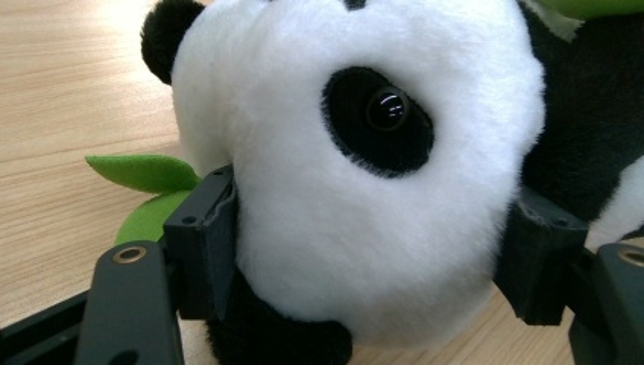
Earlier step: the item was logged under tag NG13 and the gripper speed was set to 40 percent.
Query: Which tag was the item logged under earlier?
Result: The item was logged under tag NG13.
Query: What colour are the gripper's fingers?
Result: Dark grey or black
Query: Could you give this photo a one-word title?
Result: Panda
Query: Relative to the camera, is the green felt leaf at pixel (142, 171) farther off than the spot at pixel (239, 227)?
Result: Yep
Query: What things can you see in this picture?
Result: A plush panda with green leaf-shaped pieces near it, two dark gripper fingers and a light wood-grain surface.
